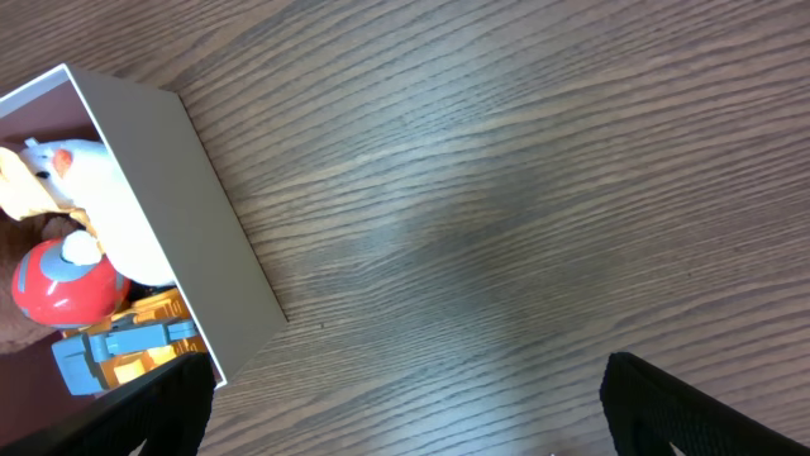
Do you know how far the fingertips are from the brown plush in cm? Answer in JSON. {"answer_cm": 29.6}
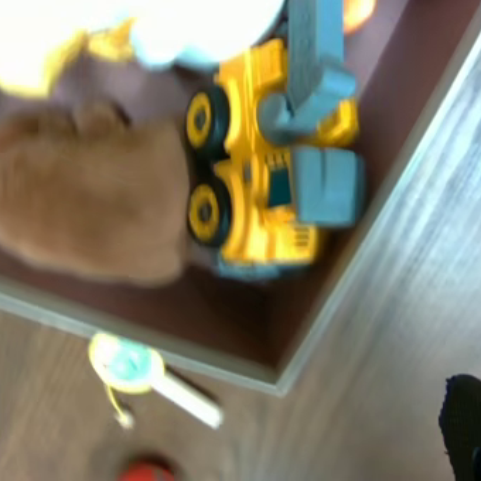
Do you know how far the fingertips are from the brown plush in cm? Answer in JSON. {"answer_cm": 12.3}
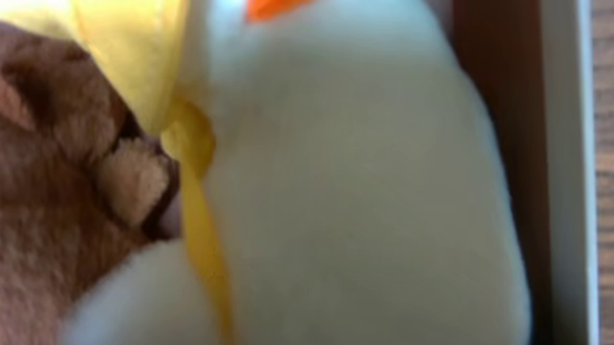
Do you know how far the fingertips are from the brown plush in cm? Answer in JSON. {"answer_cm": 7.8}
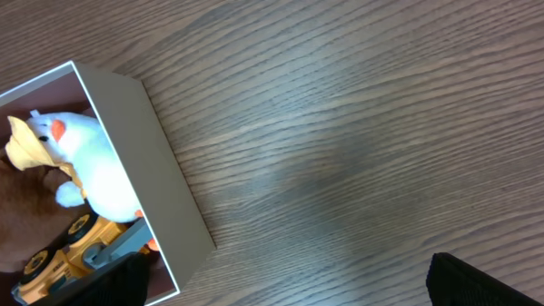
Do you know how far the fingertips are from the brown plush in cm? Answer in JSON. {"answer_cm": 26.9}
